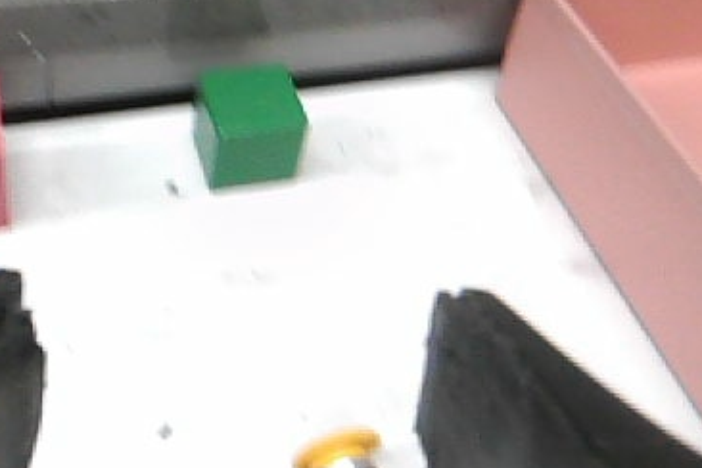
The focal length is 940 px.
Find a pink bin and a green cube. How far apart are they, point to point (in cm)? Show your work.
Pink bin: pixel (683, 85), depth: about 60.0 cm
Green cube: pixel (248, 110), depth: about 48.3 cm
Offset in the image plane: about 27.6 cm
Depth offset = 60.0 - 48.3 = 11.7 cm
Distance = sqrt(offset in the image plane^2 + depth offset^2) = sqrt(27.6^2 + 11.7^2) = 30.0 cm
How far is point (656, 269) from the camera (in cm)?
44.6
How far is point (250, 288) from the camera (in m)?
0.465
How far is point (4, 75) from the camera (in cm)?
49.3
